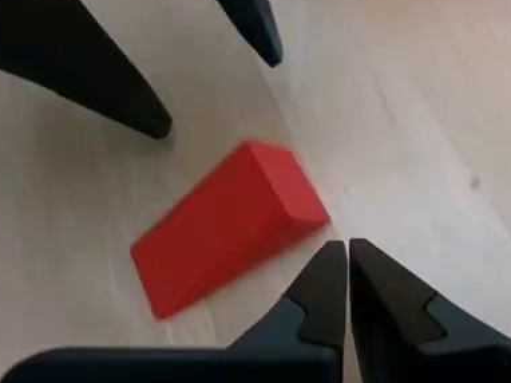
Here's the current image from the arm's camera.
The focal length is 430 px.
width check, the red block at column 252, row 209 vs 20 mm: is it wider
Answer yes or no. Yes.
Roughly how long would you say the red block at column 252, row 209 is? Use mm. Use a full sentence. At full length, the red block at column 252, row 209 measures close to 64 mm.
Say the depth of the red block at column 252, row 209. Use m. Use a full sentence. The range from the camera to the red block at column 252, row 209 is 0.127 m.
